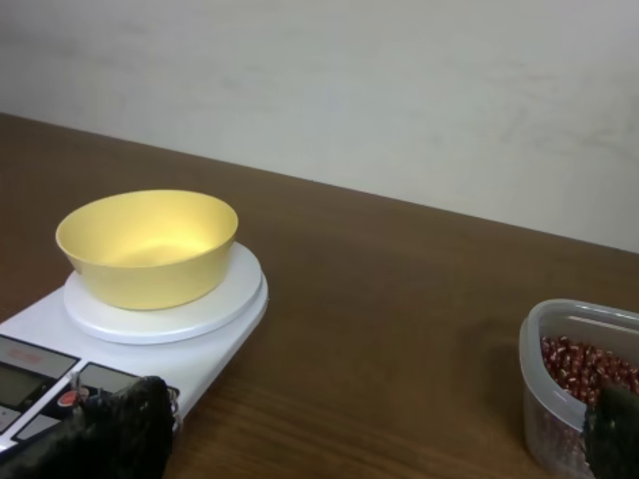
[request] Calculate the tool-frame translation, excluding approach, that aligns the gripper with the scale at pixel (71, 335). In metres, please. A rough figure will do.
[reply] Shift 0.22 metres to the left and 0.11 metres down.
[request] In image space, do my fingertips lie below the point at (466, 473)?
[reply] No.
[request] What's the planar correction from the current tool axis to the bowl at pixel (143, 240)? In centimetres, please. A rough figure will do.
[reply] In the gripper's own frame, pointing the fingers straight at the bowl at pixel (143, 240) calls for a shift of 21 centimetres to the left and 8 centimetres down.
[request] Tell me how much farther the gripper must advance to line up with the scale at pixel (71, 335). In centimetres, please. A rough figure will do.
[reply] About 17 centimetres along the axis.
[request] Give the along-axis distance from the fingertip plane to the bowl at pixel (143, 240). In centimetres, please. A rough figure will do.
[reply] 26 centimetres ahead.
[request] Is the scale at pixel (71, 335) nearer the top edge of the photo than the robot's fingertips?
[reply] Yes.
